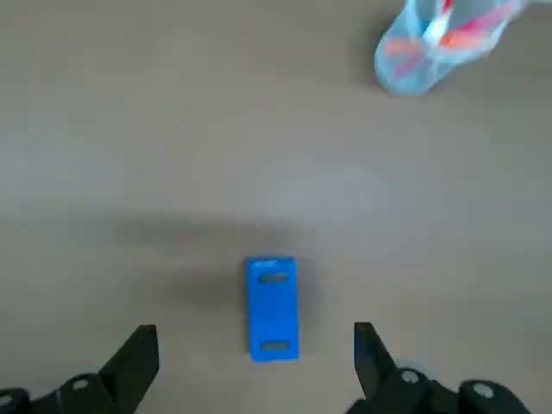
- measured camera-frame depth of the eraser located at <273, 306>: 352 millimetres
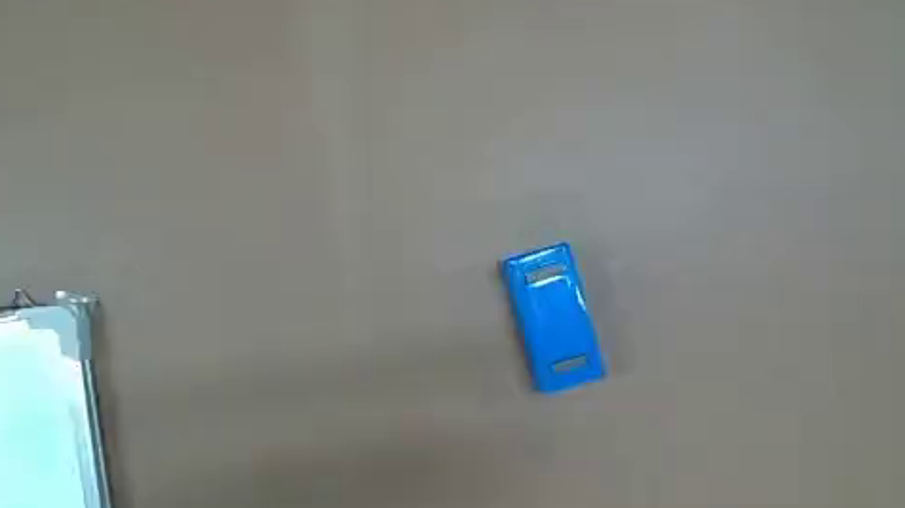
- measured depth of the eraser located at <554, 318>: 560 millimetres
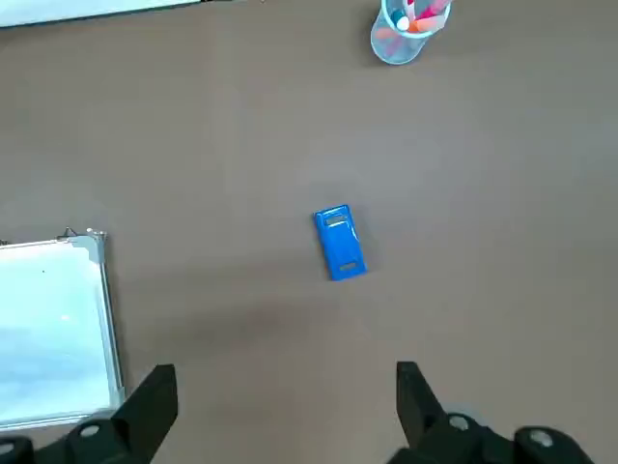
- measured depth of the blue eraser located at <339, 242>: 559 millimetres
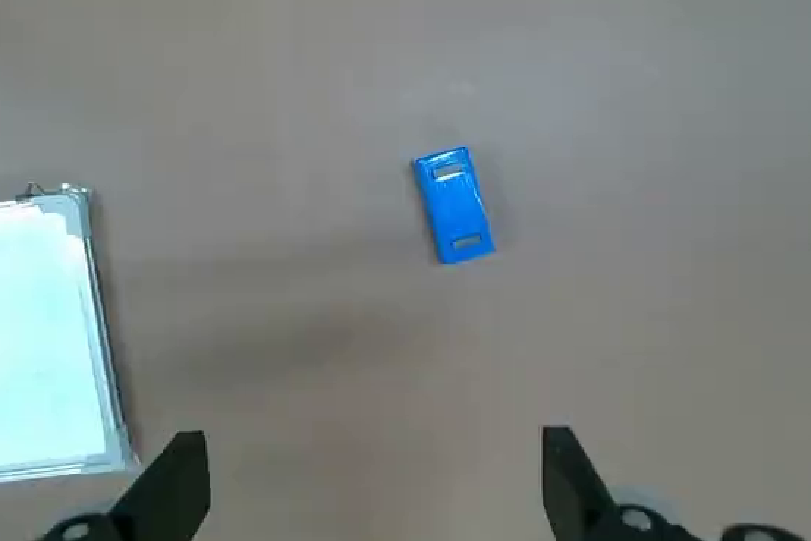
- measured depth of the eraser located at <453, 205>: 550 millimetres
